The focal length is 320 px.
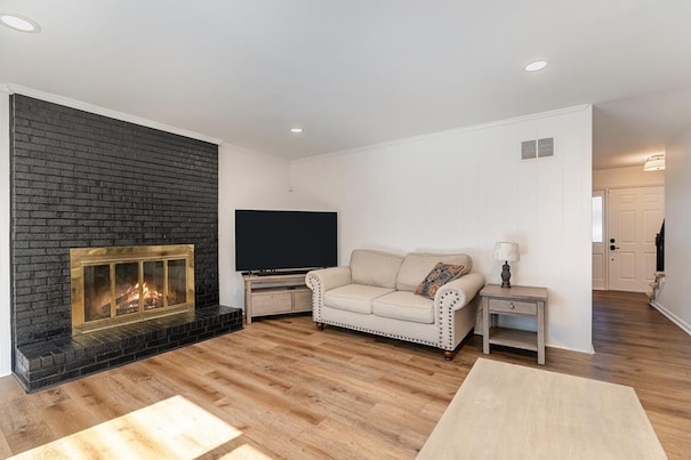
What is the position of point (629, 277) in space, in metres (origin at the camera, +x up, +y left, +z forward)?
(-0.91, -5.38, 6.06)

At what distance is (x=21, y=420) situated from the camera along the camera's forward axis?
6.53ft

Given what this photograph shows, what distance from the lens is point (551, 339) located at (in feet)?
10.6

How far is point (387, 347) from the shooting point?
3247mm

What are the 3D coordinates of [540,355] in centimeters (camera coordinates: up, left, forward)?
(-111, -172, 281)

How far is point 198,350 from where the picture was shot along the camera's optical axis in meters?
3.18

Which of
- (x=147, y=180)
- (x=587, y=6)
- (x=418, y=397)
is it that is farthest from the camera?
(x=147, y=180)

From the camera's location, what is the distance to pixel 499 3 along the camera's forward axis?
169 centimetres

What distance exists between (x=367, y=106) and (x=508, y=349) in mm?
2740

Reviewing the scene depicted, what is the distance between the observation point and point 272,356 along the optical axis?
3013 mm

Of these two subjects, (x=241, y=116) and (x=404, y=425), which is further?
(x=241, y=116)

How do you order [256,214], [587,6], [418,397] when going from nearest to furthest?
[587,6]
[418,397]
[256,214]

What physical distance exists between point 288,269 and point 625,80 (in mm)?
4025

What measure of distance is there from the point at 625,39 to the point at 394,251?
9.59 feet

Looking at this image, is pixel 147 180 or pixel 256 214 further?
pixel 256 214

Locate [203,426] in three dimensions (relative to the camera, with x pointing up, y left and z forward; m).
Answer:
(-1.19, 0.86, 1.93)

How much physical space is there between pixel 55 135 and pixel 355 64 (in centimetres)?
272

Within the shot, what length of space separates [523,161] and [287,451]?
3348 mm

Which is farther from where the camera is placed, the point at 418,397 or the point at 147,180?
the point at 147,180

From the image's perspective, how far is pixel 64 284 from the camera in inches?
114

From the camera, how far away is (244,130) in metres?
3.84

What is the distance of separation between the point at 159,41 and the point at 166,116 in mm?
1519

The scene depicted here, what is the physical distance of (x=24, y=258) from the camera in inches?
105
